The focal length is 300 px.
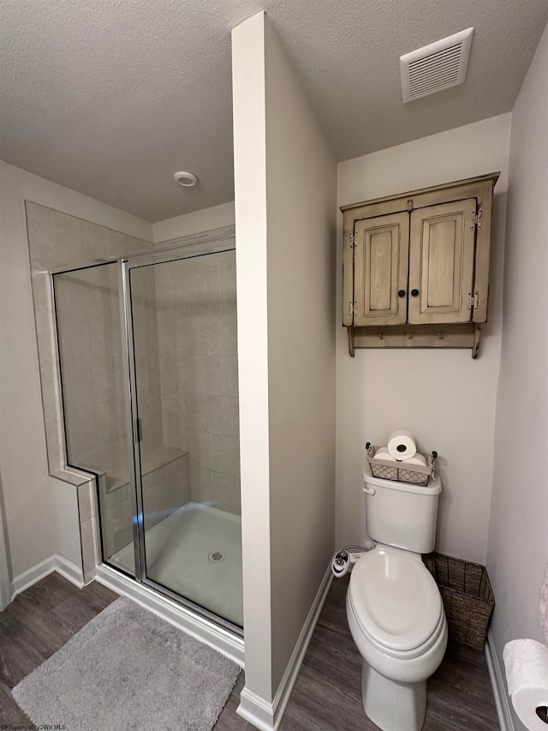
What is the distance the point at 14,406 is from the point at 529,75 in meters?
2.82

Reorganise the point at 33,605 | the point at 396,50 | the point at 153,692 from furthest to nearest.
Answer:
the point at 33,605 → the point at 153,692 → the point at 396,50

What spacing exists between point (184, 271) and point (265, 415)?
1.72m

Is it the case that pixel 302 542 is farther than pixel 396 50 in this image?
Yes

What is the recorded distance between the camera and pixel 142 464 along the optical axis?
2.05 metres

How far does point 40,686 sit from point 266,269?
1.94m

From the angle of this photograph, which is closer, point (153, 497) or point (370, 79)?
point (370, 79)

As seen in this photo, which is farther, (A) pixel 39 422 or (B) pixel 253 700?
(A) pixel 39 422

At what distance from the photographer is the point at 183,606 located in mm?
1617

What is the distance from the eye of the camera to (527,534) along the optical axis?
1.01 metres

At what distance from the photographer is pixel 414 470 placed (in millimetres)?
1478

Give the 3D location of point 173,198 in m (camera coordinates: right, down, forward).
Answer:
(-0.70, -1.17, 2.12)

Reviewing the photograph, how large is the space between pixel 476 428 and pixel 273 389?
1171mm

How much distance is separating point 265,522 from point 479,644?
125 cm

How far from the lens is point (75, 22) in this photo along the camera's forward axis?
937mm

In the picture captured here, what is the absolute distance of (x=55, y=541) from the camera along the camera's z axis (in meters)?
1.94

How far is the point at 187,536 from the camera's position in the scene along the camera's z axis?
2.19 m

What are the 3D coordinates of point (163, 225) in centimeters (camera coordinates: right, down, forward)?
(-92, -116, 252)

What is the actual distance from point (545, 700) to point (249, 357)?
0.99 meters

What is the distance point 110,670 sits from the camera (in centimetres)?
134

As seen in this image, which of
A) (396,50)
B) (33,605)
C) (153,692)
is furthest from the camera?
(33,605)

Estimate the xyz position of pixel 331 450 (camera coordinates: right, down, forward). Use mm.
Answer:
(345, 507, 1808)

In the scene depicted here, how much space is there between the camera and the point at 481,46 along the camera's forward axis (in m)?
1.05
